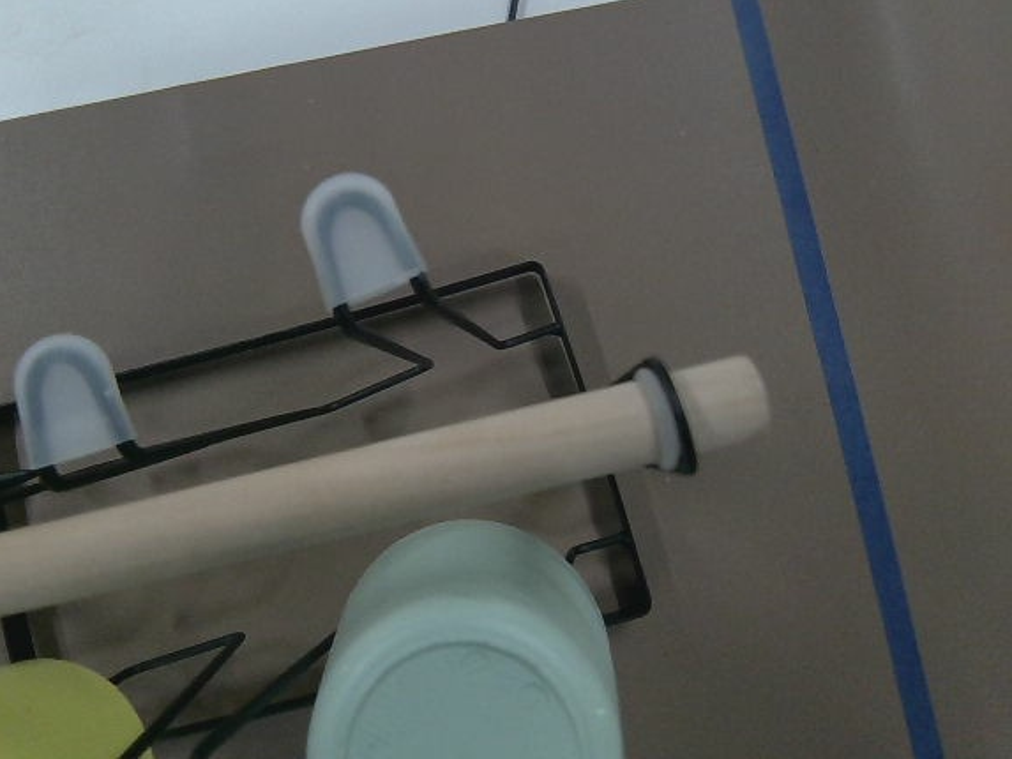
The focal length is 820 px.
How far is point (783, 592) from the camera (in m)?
0.296
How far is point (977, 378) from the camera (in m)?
0.301
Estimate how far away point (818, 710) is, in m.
0.290
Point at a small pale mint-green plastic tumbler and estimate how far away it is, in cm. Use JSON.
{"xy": [470, 653], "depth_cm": 14.9}
